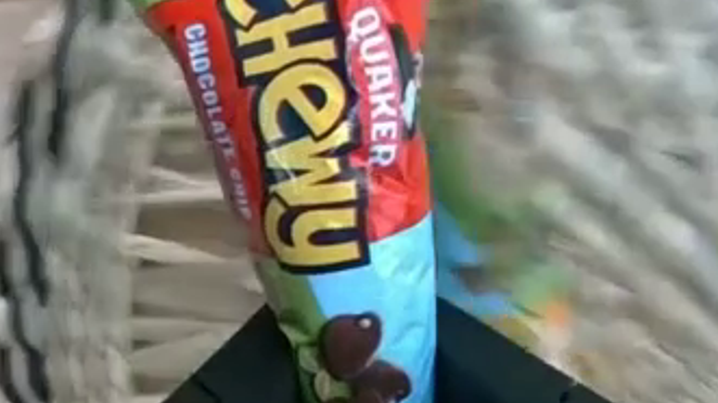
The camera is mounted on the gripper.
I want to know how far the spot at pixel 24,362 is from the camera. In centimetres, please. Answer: 14.8
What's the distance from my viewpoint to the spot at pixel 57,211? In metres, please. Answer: 0.140
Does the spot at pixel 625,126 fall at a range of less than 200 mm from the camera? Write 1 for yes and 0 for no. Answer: 1
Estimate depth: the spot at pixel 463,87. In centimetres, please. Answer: 15.0
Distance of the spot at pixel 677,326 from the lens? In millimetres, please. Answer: 176
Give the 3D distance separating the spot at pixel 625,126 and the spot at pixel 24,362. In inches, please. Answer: 5.6
